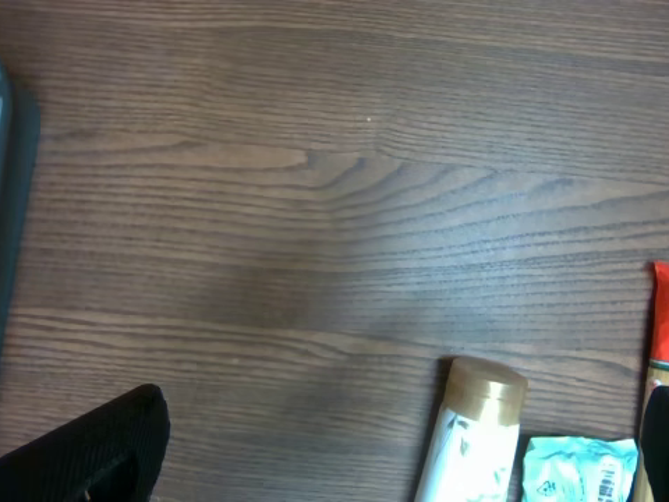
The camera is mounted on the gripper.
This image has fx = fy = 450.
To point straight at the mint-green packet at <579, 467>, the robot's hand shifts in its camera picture down.
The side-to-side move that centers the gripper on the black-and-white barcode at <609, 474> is 5.3 inches to the right.
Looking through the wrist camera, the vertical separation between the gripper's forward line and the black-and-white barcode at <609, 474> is 7.1 inches down.
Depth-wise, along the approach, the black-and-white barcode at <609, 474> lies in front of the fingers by 4.9 inches.
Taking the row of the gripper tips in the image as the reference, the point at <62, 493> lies below it.
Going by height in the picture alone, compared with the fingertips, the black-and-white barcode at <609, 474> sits lower.
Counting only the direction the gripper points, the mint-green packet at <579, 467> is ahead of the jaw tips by 4.9 inches.
